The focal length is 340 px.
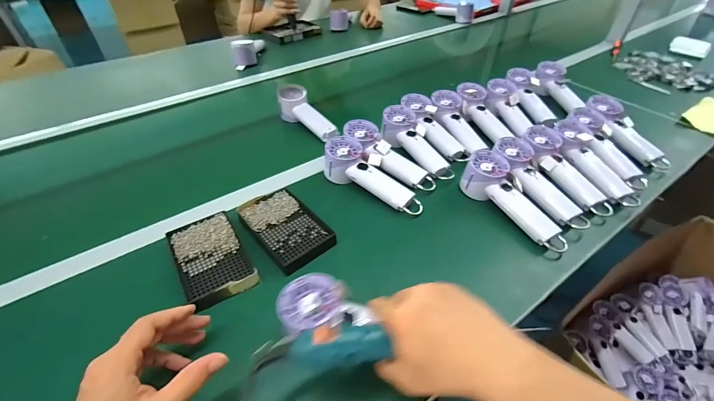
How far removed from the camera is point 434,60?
1582mm

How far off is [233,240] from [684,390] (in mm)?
1187

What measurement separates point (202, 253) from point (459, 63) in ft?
4.941

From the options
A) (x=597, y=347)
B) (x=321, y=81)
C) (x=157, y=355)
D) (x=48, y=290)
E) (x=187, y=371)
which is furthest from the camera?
(x=321, y=81)

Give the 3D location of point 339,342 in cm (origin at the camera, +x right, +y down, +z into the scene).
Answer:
(-1.5, 12.6, 30.1)

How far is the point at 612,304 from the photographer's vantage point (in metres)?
1.016

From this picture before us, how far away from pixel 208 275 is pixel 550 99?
0.853m

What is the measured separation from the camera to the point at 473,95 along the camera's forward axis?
0.753 meters

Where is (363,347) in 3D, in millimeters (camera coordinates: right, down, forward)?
(5, 132, 304)

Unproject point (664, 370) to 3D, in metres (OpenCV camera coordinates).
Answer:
(0.827, 0.456, 0.909)

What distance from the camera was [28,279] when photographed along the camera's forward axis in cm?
48.6

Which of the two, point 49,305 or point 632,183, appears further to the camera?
point 632,183

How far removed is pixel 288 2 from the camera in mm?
1071

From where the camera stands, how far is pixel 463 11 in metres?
1.310

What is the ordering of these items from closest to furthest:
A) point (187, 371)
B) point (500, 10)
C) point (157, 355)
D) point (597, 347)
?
point (187, 371) < point (157, 355) < point (597, 347) < point (500, 10)

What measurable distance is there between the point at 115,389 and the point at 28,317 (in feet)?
1.010

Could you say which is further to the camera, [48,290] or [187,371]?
[48,290]

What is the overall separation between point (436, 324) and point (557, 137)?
505mm

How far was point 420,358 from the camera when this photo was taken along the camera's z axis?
0.934ft

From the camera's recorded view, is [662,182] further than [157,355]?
Yes

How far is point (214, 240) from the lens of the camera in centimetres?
49.1

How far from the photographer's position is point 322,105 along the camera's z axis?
1.747 m

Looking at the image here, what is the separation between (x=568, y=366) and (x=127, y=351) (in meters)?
0.374
